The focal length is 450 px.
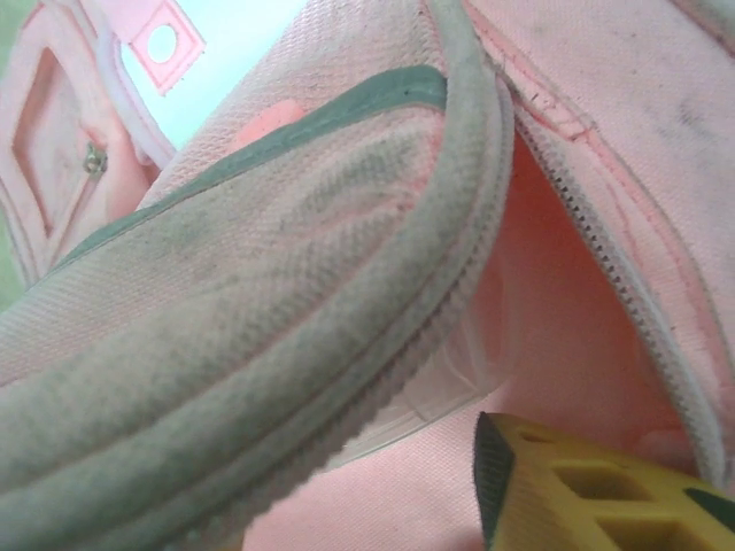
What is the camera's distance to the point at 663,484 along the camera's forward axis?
0.064 m

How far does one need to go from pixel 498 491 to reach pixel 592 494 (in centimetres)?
1.5

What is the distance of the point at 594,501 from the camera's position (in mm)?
61

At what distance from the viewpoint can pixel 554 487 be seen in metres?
0.064

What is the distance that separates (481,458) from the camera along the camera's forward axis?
0.089 metres

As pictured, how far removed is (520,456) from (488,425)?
13 millimetres

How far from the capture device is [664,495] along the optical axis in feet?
0.203

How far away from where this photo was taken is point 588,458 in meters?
0.072

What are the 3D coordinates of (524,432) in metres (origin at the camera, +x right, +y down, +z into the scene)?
(0.029, 0.029, 0.082)

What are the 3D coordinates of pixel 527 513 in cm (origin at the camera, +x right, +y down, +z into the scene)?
(2.3, 3.6, 6.6)

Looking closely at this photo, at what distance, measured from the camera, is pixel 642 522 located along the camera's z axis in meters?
0.059

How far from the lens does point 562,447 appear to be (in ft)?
0.250

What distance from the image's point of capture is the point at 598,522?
58mm

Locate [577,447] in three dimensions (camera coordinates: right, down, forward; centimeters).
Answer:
(3.5, 3.0, 7.6)
